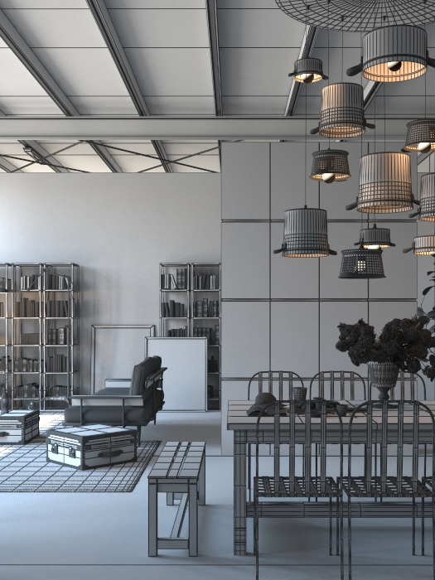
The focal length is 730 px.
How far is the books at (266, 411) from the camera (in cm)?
620.1
